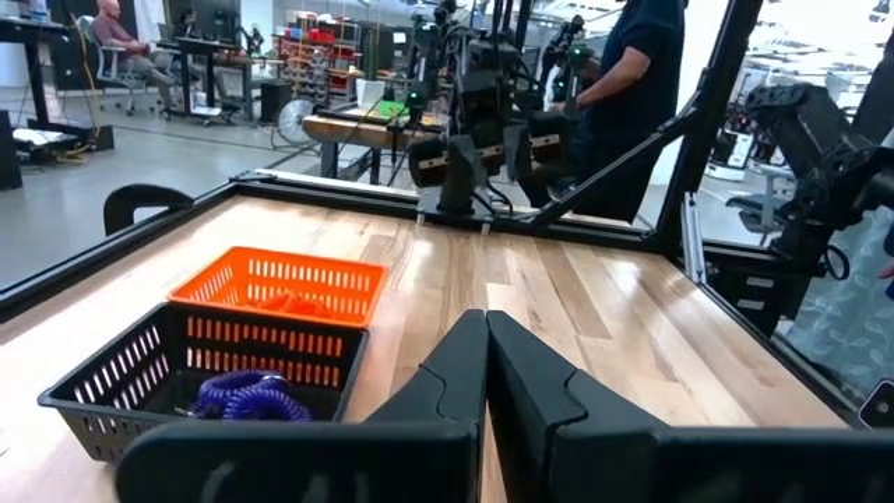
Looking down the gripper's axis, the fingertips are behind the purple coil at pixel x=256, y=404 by 14.1 cm.
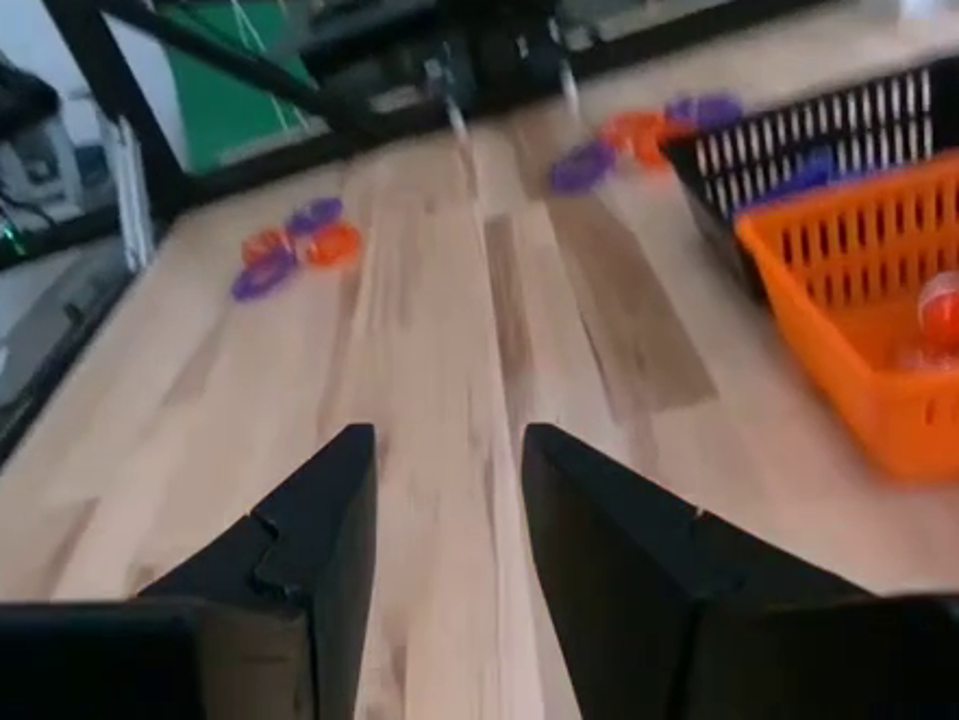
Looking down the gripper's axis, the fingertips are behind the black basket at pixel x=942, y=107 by 27.1 cm.
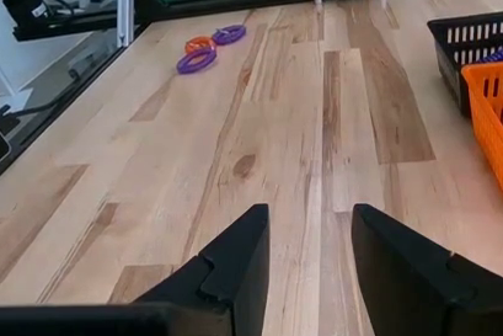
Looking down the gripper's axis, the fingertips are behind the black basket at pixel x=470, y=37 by 30.1 cm.
